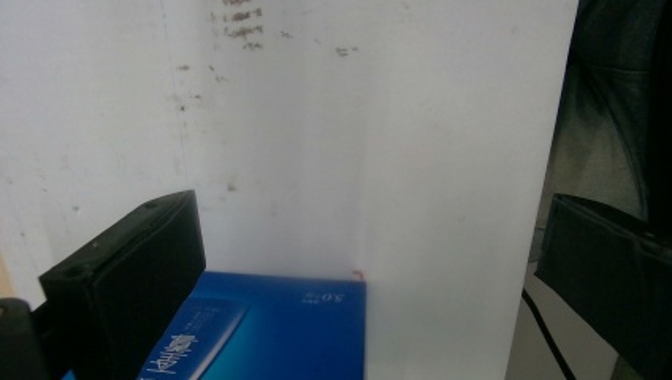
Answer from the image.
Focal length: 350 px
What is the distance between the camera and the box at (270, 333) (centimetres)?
about 24.6 cm

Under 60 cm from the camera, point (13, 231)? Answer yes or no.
yes

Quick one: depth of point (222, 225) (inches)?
about 12.2 in

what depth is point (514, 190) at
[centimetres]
about 27.9 cm

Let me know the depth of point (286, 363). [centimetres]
about 22.0 cm

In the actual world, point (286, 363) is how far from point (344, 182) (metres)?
about 0.142 m

